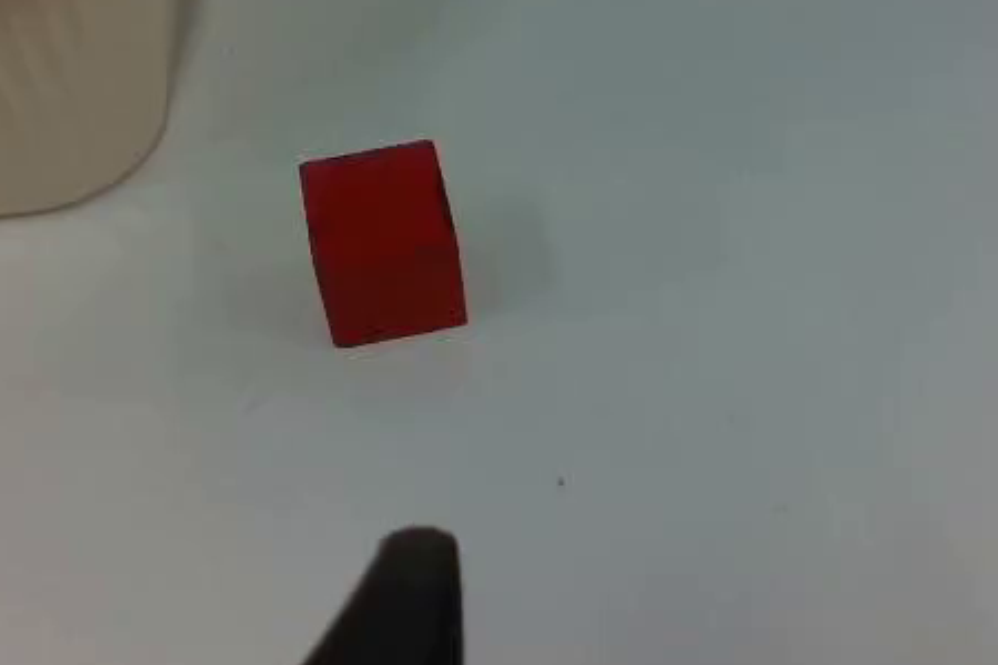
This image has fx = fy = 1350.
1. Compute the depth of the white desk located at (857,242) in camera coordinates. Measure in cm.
50.5 cm
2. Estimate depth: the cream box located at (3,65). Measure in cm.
47.4 cm
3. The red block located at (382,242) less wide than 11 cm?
yep
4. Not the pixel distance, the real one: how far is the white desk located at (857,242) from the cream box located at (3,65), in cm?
31.3 cm
